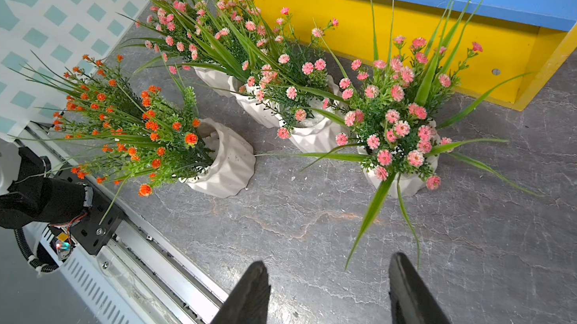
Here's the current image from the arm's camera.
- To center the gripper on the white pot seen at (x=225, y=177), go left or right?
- Left
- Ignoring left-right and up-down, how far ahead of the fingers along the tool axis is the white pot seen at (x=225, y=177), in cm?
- 22.4cm
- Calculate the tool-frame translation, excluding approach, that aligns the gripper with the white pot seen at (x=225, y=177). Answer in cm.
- Left: 13.1cm, down: 11.8cm
